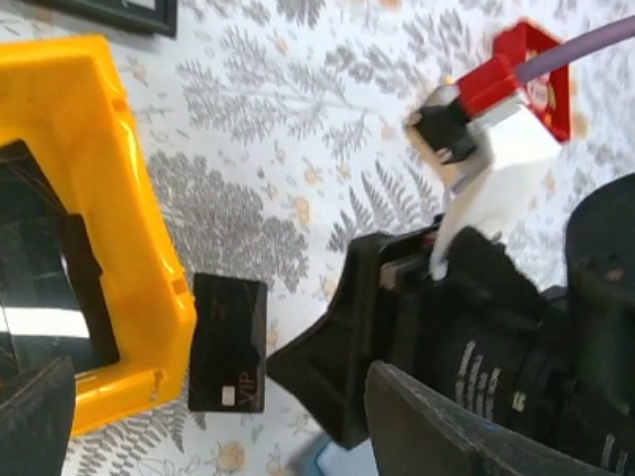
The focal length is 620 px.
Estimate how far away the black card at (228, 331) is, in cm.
39.0
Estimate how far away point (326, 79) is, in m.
0.457
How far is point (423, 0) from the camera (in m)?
0.522
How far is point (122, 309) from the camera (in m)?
0.337
